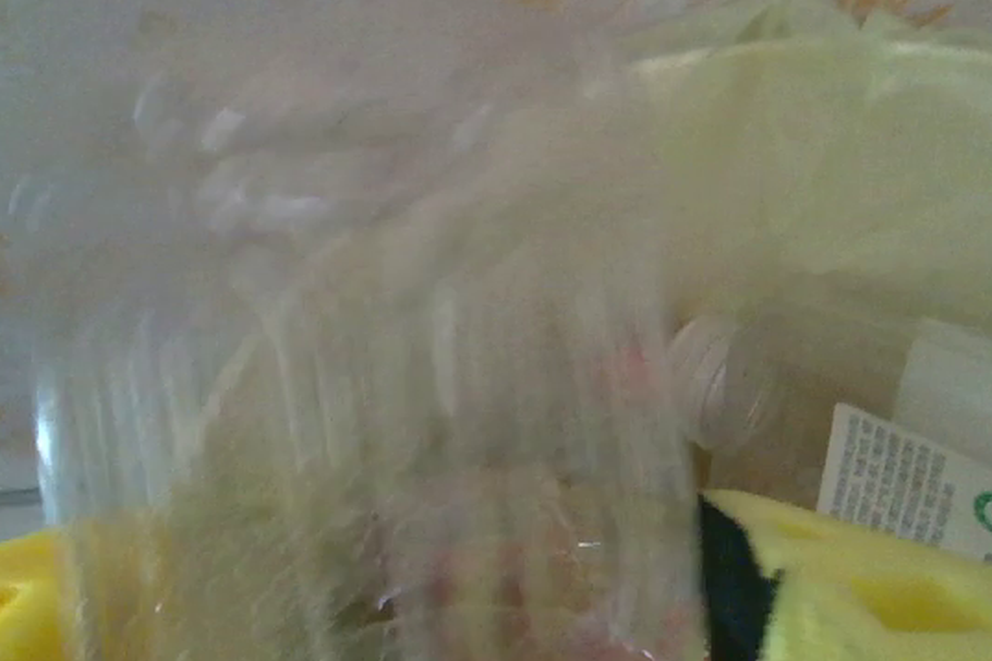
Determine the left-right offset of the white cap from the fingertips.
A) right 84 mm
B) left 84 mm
A) right 84 mm
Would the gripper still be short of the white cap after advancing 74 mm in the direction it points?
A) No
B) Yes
B) Yes
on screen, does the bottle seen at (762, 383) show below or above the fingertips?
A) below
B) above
B) above
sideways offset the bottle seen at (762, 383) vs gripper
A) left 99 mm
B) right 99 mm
B) right 99 mm
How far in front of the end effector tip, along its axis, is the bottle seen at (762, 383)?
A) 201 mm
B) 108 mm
B) 108 mm
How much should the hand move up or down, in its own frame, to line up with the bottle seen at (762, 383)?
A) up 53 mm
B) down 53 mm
B) down 53 mm
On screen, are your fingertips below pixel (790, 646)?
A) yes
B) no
B) no
